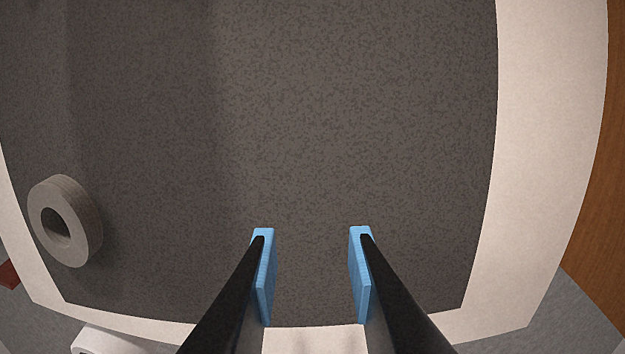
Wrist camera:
estimated depth of point x=547, y=28: 4.6 inches.
real distance point x=481, y=121 to point x=461, y=71: 1.2 inches.
distance camera to point x=80, y=100: 5.2 inches.
nearest pick (point x=481, y=121, point x=21, y=236): Point x=481, y=121.
estimated 3D distance, point x=80, y=100 to point x=192, y=36: 3.3 inches.
3D distance between point x=42, y=100 and point x=21, y=236: 5.7 inches.
